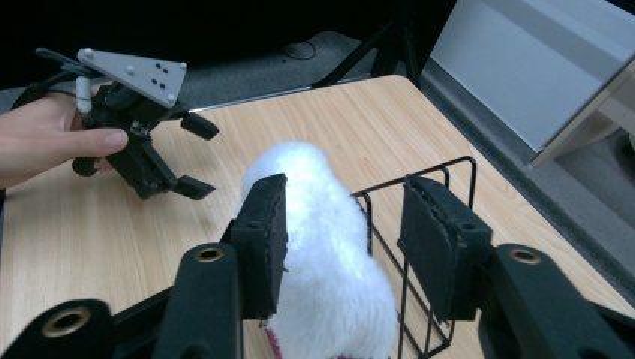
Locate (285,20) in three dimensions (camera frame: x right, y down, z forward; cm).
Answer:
(-14.6, -73.6, 149.9)

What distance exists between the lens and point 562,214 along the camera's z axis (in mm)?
1233

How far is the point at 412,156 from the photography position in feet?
1.559

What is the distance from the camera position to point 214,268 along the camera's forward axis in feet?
0.208

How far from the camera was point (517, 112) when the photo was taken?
4.475 feet

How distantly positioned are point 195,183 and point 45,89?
15.3 cm

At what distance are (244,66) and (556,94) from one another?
4.320ft

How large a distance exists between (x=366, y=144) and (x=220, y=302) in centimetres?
43.8

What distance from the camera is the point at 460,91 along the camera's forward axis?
5.159 ft

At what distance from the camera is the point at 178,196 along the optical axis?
1.262ft

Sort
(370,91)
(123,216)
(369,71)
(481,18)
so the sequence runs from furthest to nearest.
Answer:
(369,71) → (481,18) → (370,91) → (123,216)

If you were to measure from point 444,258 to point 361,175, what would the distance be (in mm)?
366

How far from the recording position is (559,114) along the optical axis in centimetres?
122.4

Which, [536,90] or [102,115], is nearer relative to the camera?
[102,115]

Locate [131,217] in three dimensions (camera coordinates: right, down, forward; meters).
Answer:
(-0.206, 0.043, 0.359)

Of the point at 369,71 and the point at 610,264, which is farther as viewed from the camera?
the point at 369,71

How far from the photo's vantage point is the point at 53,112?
0.931ft
